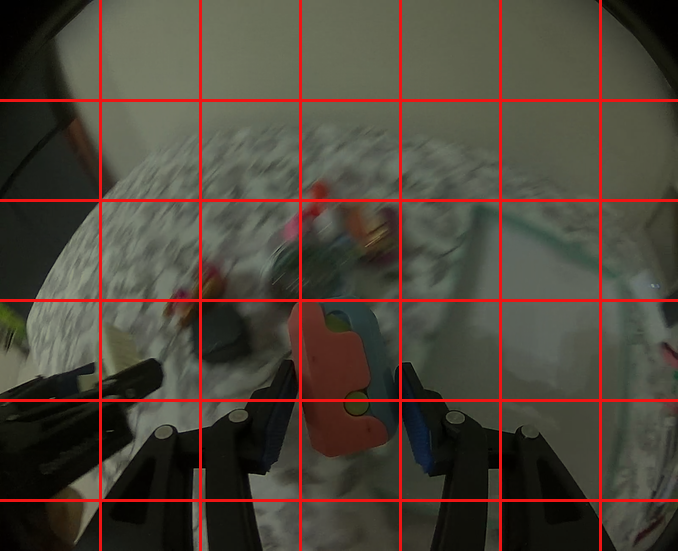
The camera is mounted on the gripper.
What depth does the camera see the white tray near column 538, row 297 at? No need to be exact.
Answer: 0.21 m
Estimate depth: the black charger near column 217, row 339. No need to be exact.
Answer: 0.19 m
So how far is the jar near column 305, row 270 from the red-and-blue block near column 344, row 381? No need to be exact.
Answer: 0.11 m
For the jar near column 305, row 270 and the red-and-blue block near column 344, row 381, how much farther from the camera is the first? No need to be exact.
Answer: 0.09 m
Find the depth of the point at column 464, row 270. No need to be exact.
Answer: 0.24 m
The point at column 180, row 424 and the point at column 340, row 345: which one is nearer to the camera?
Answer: the point at column 340, row 345
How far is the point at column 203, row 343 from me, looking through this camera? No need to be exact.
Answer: 0.19 m
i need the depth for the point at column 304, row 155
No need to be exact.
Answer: 0.37 m
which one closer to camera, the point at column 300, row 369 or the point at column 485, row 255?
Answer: the point at column 300, row 369
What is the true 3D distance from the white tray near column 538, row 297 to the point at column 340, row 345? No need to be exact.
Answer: 0.23 m
